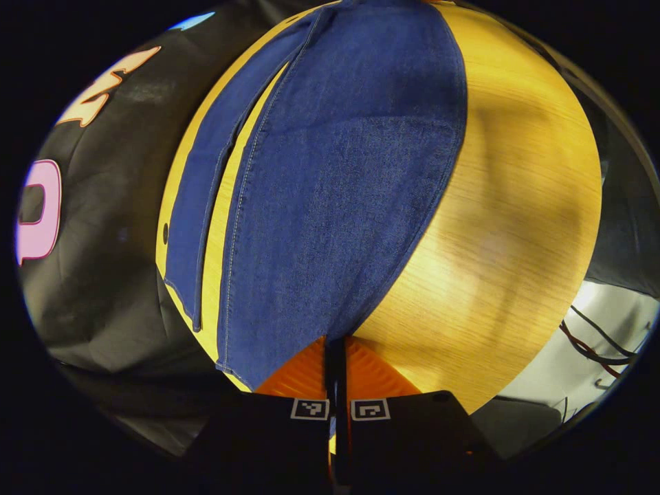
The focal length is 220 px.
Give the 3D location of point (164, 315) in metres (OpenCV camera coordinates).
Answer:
(-0.584, 0.262, 0.576)

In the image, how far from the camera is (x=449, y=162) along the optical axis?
0.324 feet

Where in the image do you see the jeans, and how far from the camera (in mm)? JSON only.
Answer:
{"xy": [342, 172], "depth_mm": 139}

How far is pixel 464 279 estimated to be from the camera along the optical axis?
0.318ft

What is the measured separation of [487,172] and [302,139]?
0.458 feet

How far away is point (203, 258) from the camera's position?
0.273 m

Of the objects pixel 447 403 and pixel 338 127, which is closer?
pixel 447 403

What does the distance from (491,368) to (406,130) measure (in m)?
0.170

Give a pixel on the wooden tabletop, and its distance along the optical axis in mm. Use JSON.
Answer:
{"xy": [507, 227], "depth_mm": 83}

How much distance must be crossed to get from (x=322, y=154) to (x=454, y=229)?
109mm

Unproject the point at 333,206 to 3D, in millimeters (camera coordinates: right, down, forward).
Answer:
(2, -31, 144)

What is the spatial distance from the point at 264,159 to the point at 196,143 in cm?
28.2

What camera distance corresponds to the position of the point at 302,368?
0.313 ft

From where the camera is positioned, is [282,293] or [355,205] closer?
[355,205]

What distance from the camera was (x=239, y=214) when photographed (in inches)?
8.08

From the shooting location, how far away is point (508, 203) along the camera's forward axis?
0.081 m

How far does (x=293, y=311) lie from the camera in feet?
0.543

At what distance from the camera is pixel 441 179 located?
0.102m

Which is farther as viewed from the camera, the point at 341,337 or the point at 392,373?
the point at 341,337
